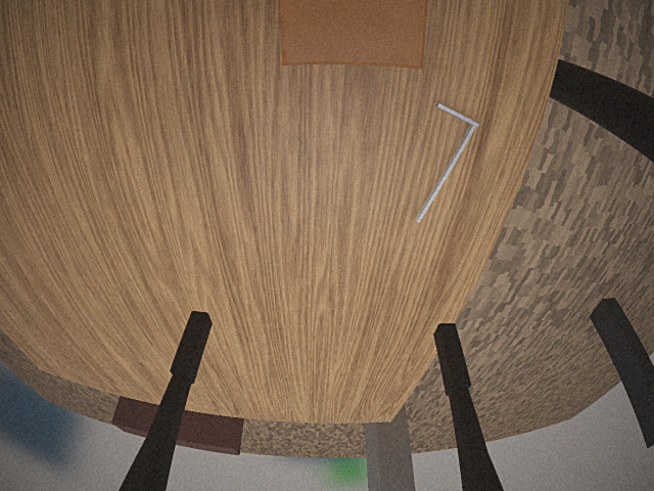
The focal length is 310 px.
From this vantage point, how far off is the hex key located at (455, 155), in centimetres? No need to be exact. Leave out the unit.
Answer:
18
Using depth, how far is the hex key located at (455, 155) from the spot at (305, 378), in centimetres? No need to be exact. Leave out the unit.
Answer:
32
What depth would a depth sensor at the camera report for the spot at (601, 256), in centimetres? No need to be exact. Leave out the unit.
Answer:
122
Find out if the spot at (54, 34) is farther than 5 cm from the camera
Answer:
yes
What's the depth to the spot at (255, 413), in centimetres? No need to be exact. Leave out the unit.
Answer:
47
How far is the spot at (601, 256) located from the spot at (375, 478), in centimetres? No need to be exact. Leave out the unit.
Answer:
177
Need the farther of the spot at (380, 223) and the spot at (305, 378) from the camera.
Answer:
spot at (305, 378)
